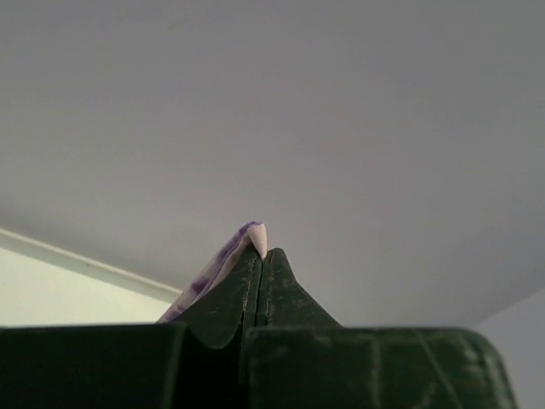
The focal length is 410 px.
Estimate how far from the lens pixel (5, 69) is. 40.3 centimeters.
Pixel (330, 407) or pixel (360, 140): which one is nearer the camera? Pixel (330, 407).
What is the depth value of pixel (25, 139)? 45.8 centimeters.
If I'm looking through this camera, how far away is pixel (147, 176)? 51.5 centimeters.
Pixel (408, 27) — depth? 41.9 centimeters.
How far off is pixel (280, 34) from whoever took this picture? 41.1 centimeters.
Length of the straight line joining pixel (5, 69) and pixel (360, 140)? 39.4 centimeters.
